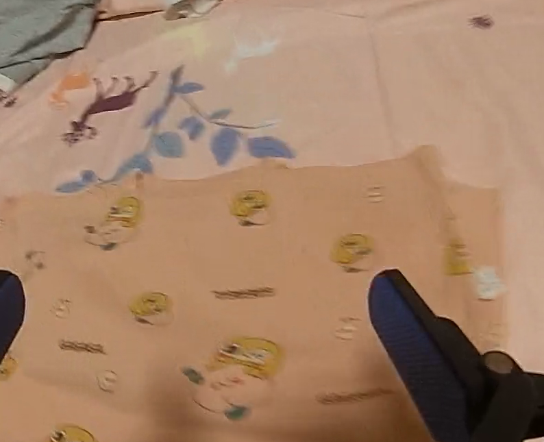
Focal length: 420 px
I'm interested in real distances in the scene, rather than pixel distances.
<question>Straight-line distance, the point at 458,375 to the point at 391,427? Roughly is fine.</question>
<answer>My estimate is 14 cm.</answer>
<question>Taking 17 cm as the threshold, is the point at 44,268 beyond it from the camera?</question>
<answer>Yes</answer>
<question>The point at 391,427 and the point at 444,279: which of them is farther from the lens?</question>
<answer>My answer is the point at 444,279.</answer>
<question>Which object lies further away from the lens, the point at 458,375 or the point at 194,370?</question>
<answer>The point at 194,370 is the more distant one.</answer>
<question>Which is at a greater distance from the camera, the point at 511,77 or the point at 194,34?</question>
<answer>I think the point at 194,34.</answer>
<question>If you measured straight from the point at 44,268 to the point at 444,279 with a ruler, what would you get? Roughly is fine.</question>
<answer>roughly 28 cm</answer>
